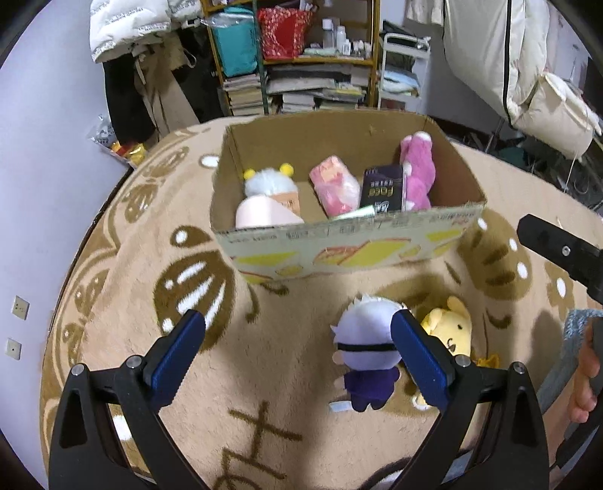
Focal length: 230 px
<question>From where this photo was taken, how far away is the pink packet at (334,187)?
A) 0.261 m B) 0.545 m C) 0.125 m</question>
<answer>A</answer>
<question>The yellow bear plush at (450,330) or the spot at pixel (216,131), farther from camera?
A) the spot at pixel (216,131) B) the yellow bear plush at (450,330)</question>
<answer>A</answer>
<question>distance camera the cardboard box at (351,251)
A) 0.033 m B) 0.203 m C) 0.111 m D) 0.061 m</question>
<answer>B</answer>
<question>Taking 0.3 m as the threshold, is the pink plush at (417,175) beyond it from the camera?
A) No B) Yes</question>
<answer>A</answer>
<question>Nearer to camera: the spot at pixel (242,359), or the spot at pixel (156,178)?
A) the spot at pixel (156,178) B) the spot at pixel (242,359)</question>
<answer>B</answer>
